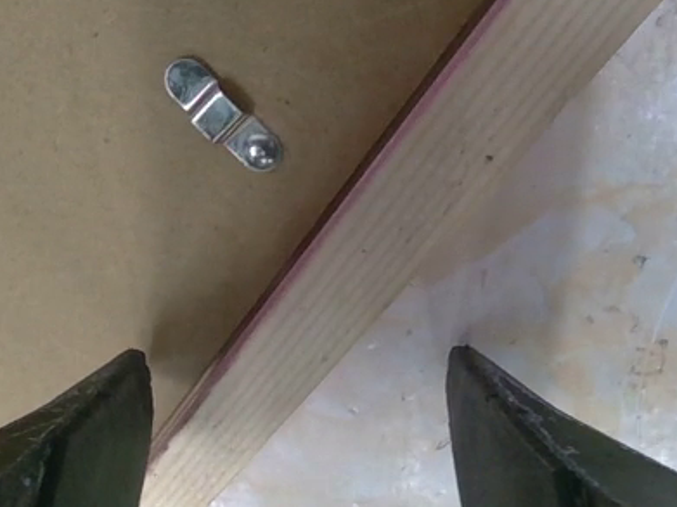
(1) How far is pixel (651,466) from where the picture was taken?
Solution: Estimated at 90 mm.
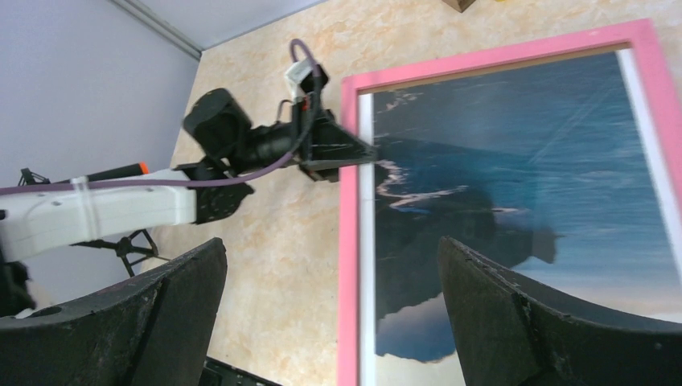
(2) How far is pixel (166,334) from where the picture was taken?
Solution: Estimated at 94 mm.
